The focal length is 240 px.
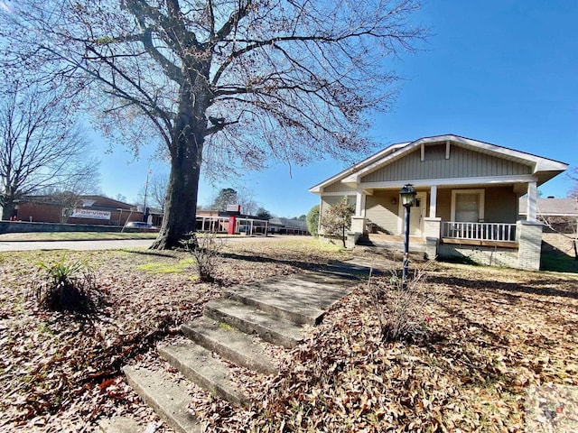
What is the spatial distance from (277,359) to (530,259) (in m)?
10.4

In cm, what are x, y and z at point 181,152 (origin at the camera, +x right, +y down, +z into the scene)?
(-361, -215, 815)

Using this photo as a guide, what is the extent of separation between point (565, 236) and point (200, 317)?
67.9 ft

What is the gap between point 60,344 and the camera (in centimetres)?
316

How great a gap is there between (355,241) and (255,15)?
9.27 m

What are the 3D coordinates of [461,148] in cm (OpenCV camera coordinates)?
(729, -289, 1023)

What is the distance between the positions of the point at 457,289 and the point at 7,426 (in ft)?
22.0

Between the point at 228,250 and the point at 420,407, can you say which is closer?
the point at 420,407

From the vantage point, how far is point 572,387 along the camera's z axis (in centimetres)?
206

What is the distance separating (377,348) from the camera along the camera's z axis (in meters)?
2.60

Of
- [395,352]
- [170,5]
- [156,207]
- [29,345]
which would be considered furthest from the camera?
[156,207]

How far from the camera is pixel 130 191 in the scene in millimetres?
56000

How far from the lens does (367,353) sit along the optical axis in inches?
100

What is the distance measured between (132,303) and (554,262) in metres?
15.8

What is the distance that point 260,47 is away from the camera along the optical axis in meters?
5.82

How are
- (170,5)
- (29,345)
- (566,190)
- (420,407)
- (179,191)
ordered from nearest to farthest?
1. (420,407)
2. (29,345)
3. (170,5)
4. (179,191)
5. (566,190)

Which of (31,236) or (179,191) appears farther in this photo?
(31,236)

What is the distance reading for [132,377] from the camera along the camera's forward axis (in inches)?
108

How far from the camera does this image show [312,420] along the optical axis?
6.59ft

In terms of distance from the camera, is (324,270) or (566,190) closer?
(324,270)

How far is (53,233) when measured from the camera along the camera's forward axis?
15227 millimetres

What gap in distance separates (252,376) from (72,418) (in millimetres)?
1738

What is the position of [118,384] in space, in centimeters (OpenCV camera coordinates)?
(-193, 191, 273)
